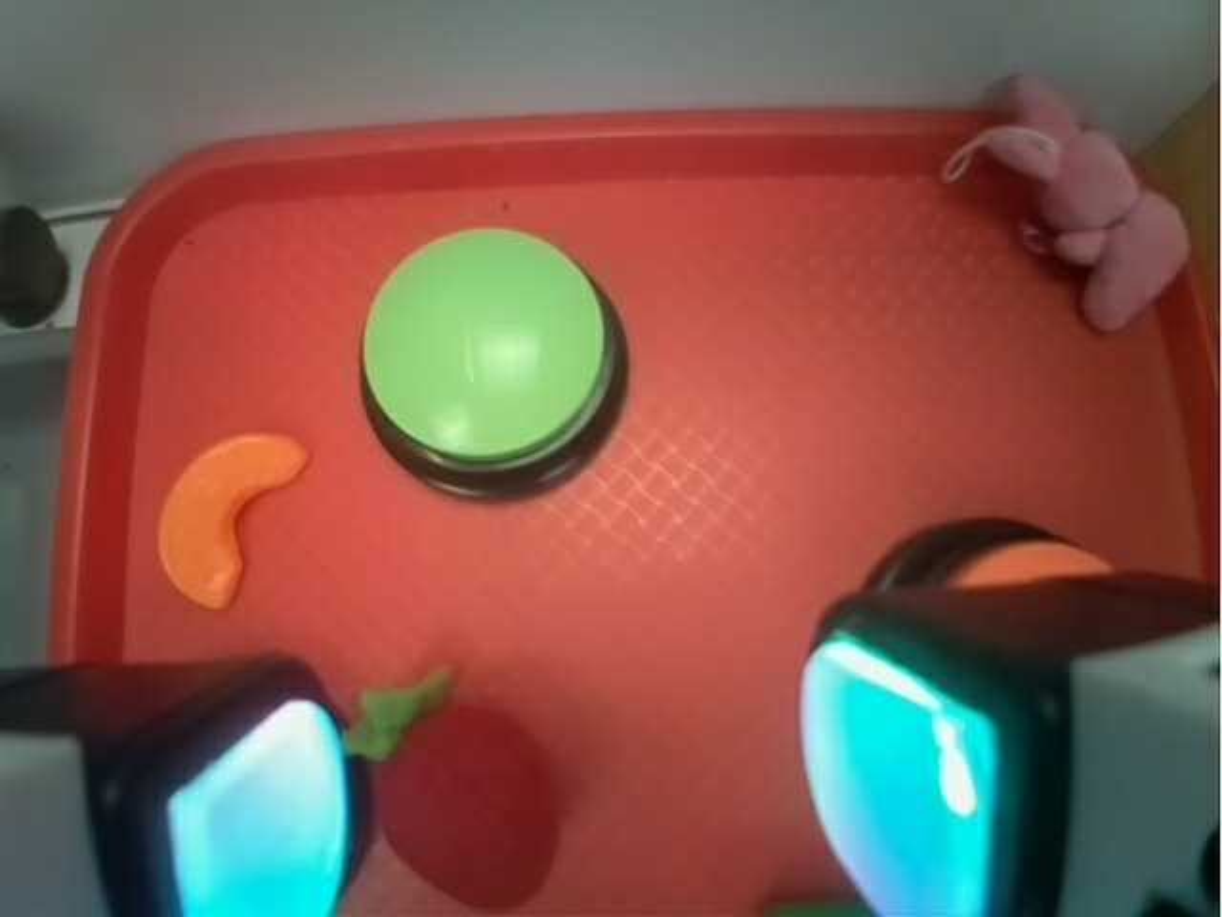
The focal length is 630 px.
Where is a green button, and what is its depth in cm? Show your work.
Pixel: (485, 335)
Edge pixels: (419, 442), (551, 245)
Size in the image = √((551 − 419)² + (442 − 245)²) = 237 px
True size ≈ 7.0 cm
Depth = focal length × true size ÷ size in the image = 630 × 7.0 ÷ 237 = 18.6 cm
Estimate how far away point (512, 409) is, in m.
0.176
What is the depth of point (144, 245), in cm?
21.7
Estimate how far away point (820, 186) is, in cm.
22.6
